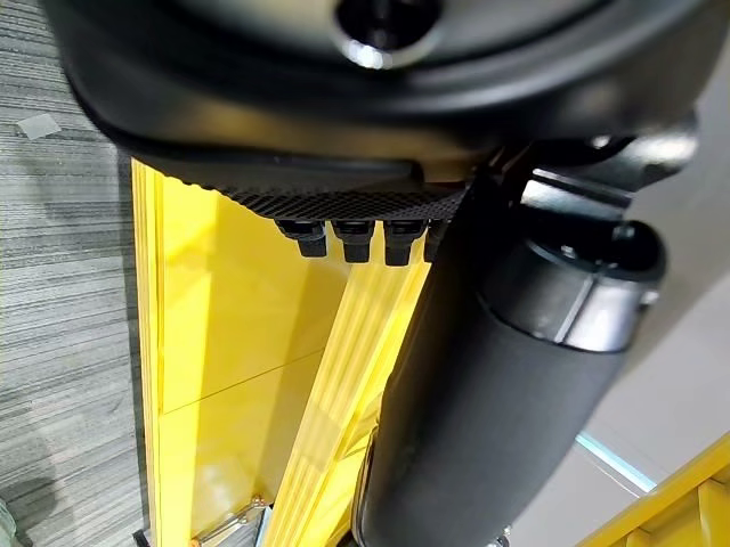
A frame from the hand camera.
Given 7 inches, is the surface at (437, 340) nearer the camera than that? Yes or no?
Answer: yes
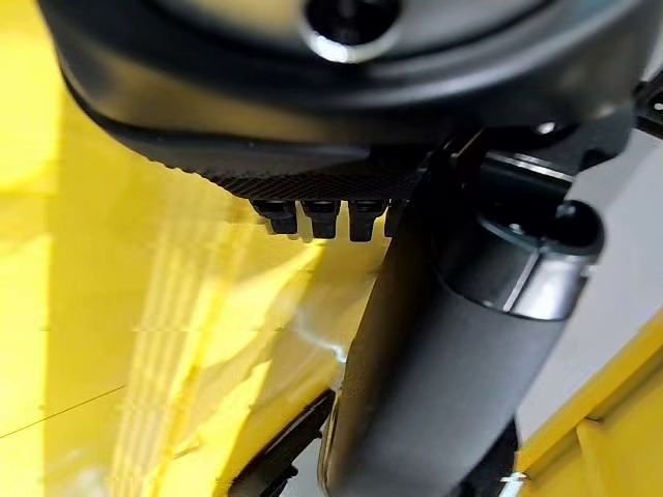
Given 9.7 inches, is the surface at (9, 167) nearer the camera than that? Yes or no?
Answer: yes
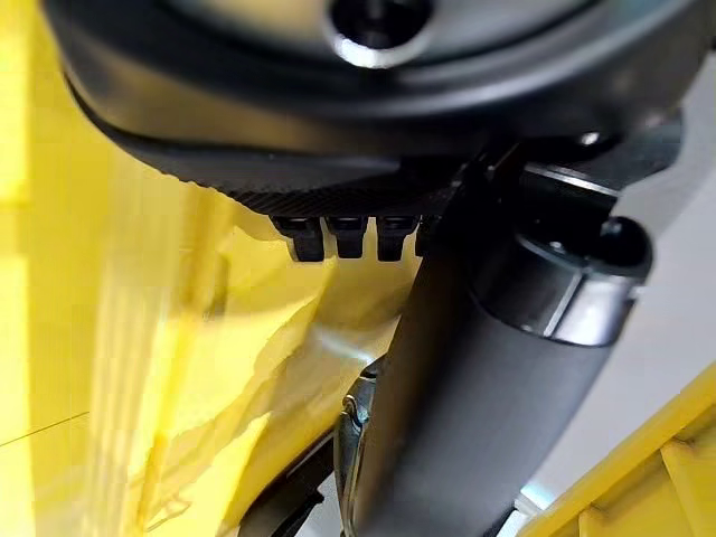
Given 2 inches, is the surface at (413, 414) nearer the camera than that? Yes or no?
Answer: no
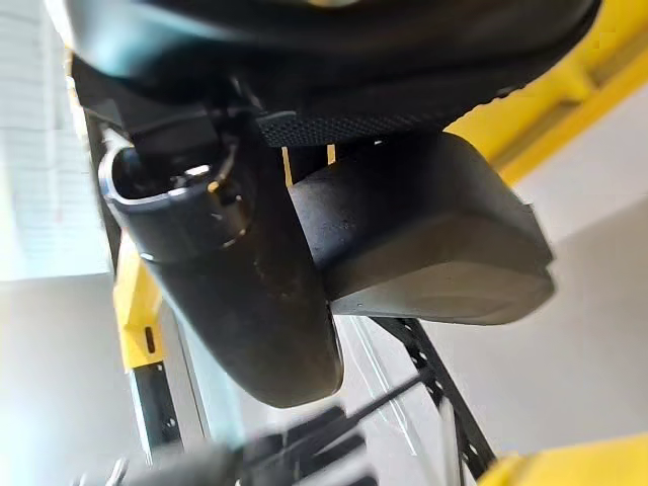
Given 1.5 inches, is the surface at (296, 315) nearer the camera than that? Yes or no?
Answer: no
